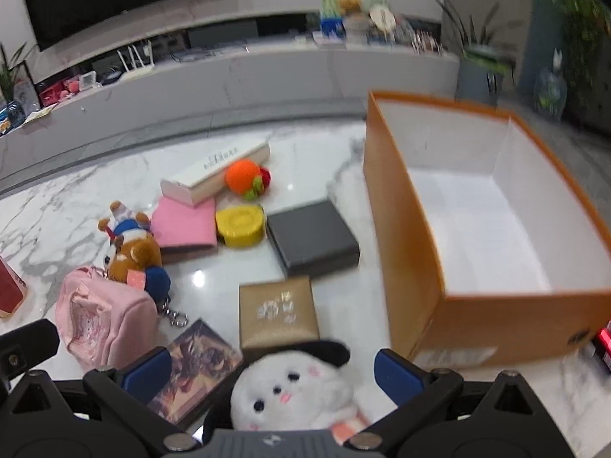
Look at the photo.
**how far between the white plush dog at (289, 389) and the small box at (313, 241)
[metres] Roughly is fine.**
0.15 metres or so.

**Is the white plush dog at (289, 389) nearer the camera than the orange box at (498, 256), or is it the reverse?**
The white plush dog is closest.

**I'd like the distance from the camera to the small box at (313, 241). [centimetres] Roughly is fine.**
That's 29 centimetres.

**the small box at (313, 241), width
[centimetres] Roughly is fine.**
Best guess: 7 centimetres.

